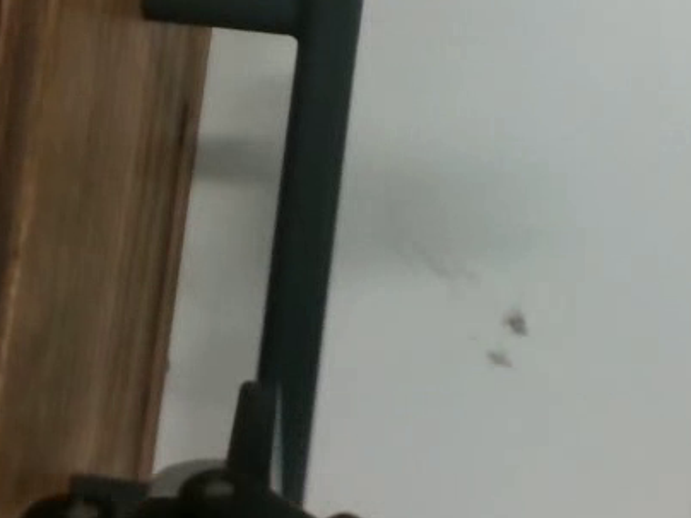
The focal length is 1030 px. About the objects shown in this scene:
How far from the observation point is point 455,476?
32.1cm

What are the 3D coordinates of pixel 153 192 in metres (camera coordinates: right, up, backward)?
(-0.056, 0.019, -0.300)

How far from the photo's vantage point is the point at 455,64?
333 millimetres

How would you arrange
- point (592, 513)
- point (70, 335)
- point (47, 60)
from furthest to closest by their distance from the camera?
1. point (592, 513)
2. point (70, 335)
3. point (47, 60)

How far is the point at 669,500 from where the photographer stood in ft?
1.032

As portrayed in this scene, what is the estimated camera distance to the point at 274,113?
0.340m

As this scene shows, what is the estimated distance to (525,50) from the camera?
33.1 centimetres

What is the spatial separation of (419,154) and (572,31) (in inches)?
2.45

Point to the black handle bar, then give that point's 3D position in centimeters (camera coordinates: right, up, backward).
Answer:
(307, 211), at (-0.9, 1.2, -25.3)

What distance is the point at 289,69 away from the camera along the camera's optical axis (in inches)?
13.41

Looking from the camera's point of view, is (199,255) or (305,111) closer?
(305,111)

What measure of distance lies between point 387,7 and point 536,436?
14.5 centimetres

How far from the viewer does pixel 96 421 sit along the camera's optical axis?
0.896ft

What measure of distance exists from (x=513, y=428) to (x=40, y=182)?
0.170 m

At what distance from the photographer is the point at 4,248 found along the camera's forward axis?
203 millimetres

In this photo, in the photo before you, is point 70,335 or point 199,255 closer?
point 70,335

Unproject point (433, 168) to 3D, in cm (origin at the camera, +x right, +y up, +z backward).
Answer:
(2.8, 2.9, -33.1)

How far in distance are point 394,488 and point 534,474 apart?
4.3cm
